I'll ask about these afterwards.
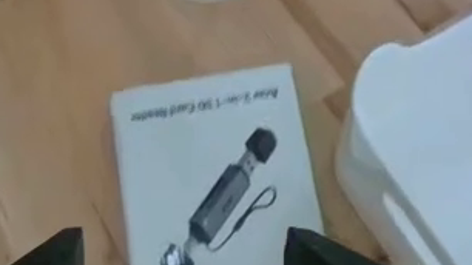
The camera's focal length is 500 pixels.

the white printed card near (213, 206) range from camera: 21.9 cm.
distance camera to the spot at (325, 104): 24.8 cm.
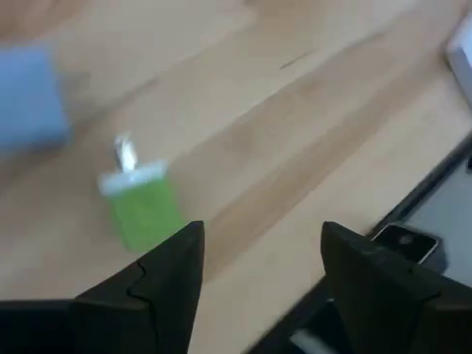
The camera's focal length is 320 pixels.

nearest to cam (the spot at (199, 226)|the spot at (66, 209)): The spot at (199, 226).
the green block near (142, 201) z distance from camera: 15.5 cm.
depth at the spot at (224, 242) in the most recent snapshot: 20.9 cm.
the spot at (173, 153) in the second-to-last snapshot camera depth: 22.6 cm.
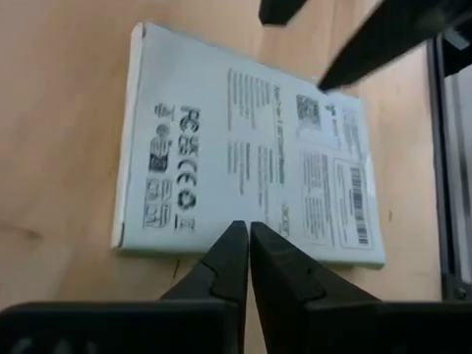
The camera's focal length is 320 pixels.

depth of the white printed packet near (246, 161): 12.0 cm.
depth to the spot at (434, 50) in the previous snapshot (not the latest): 27.4 cm.
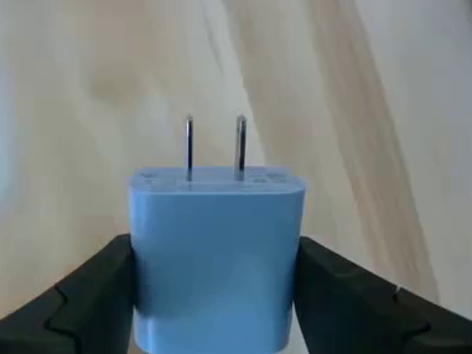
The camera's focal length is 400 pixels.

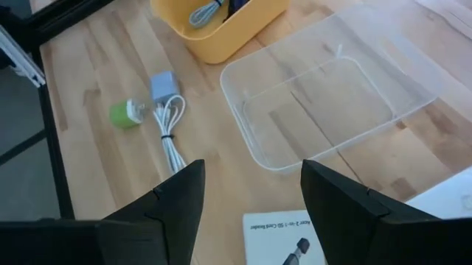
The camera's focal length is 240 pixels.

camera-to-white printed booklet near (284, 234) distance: 26.7 cm.
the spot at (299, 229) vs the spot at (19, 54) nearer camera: The spot at (299, 229).
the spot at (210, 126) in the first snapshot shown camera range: 22.9 cm.
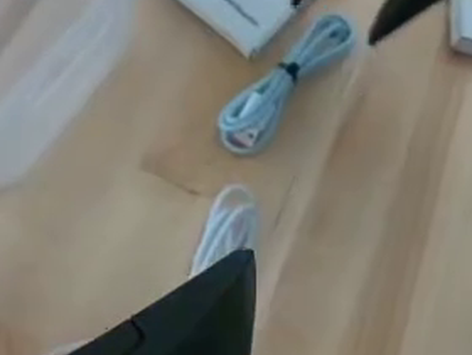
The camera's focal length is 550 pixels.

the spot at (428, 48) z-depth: 34.4 cm.
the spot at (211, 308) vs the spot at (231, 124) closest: The spot at (211, 308).
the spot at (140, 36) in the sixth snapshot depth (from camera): 31.7 cm.
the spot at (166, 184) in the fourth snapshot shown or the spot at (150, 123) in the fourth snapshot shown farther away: The spot at (150, 123) in the fourth snapshot shown.
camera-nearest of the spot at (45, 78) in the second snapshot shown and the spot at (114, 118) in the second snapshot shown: The spot at (45, 78) in the second snapshot shown.
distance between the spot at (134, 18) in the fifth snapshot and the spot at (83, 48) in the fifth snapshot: 11.8 cm.
